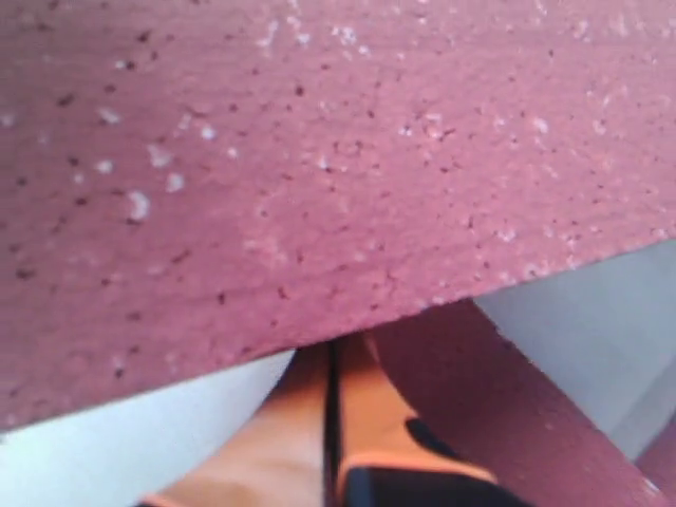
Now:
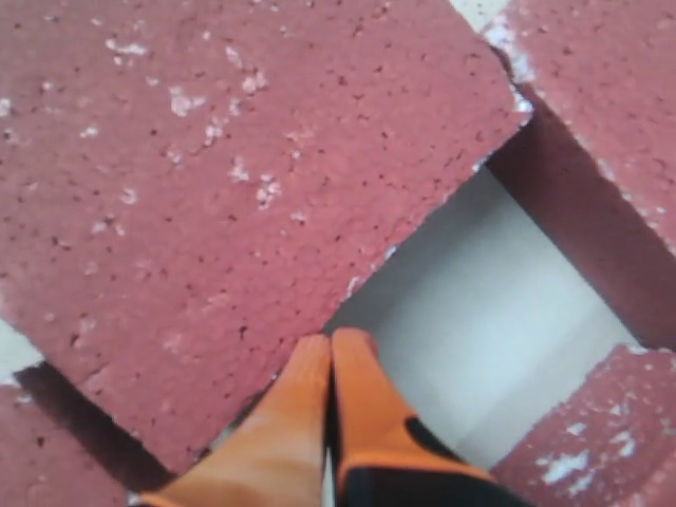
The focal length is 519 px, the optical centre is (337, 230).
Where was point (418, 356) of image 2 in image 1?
[624, 307]
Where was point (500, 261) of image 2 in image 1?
[673, 243]
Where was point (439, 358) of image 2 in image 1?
[639, 308]
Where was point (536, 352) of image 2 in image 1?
out of view
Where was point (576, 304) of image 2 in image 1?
out of view
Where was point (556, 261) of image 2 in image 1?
out of view
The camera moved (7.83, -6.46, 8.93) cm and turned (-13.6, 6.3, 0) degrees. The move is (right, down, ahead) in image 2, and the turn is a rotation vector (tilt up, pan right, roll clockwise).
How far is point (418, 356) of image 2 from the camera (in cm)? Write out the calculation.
In image 1: (624, 307)
Lens distortion: small
Without the rotation = (624, 307) rotated by (13.6, -6.3, 0) degrees = (552, 182)
Shift in y = 182 - 356 = -174 px
Pixels from centre = 182 - 230 = -48 px
Depth = (focal length × move down - pixels from centre × move ahead) / shift = (519 × (-6.46) - (-48) × 8.93) / (-174) = (-3352.74 - (-428.64)) / (-174) = -2924.1 / (-174) = 16.8 cm
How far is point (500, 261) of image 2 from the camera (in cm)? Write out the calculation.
In image 1: (673, 243)
Lens distortion: small
Without the rotation = (673, 243) rotated by (13.6, -6.3, 0) degrees = (603, 121)
Shift in y = 121 - 261 = -140 px
Pixels from centre = 121 - 230 = -109 px
Depth = (focal length × move down - pixels from centre × move ahead) / shift = (519 × (-6.46) - (-109) × 8.93) / (-140) = (-3352.74 - (-973.37)) / (-140) = -2379.37 / (-140) = 17.0 cm
